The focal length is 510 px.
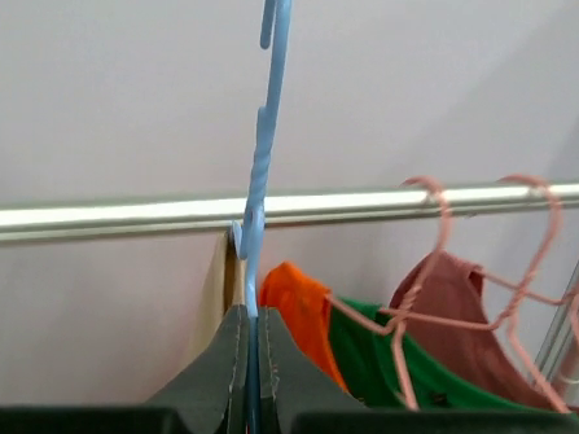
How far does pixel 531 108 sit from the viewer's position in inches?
27.44

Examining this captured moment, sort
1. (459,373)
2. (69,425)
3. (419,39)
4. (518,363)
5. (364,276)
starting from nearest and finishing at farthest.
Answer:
(69,425)
(459,373)
(419,39)
(364,276)
(518,363)

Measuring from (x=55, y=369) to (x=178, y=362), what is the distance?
128 millimetres

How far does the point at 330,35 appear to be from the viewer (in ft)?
1.59

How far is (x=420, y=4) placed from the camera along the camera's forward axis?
1.728 feet

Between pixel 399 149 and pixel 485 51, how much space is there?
15.1 cm

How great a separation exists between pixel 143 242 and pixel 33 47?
183 mm

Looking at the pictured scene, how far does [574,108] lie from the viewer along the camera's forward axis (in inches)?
29.58

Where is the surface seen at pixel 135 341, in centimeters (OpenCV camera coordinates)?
(-15.6, 12.5, 49.4)

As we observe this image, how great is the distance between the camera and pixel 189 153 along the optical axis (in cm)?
45.1

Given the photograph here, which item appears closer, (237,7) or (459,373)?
(237,7)

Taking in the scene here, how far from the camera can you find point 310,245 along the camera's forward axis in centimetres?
57.5

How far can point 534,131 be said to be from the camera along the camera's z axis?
723 millimetres

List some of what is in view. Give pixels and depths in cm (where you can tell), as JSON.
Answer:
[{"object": "blue hanger", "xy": [258, 170]}, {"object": "rack rail", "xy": [105, 217], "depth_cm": 21.6}]

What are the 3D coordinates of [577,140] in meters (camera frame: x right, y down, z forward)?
(0.434, -0.115, 0.792)

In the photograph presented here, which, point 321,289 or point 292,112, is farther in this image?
point 292,112

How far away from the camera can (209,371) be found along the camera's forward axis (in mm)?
90

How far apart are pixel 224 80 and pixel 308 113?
99mm
